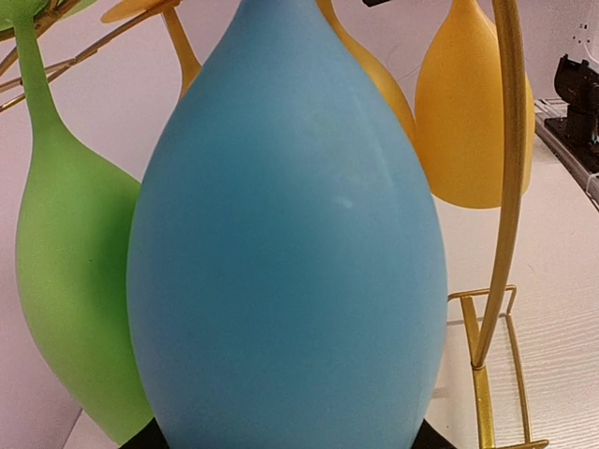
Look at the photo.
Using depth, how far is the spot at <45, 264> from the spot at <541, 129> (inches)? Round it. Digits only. 29
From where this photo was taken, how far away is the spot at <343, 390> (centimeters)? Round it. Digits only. 5
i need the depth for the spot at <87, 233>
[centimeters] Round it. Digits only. 8
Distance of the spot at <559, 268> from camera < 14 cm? Nope
